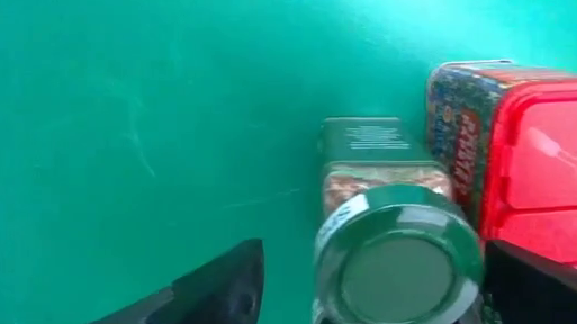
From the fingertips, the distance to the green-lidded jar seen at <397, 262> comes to 1.5 centimetres.
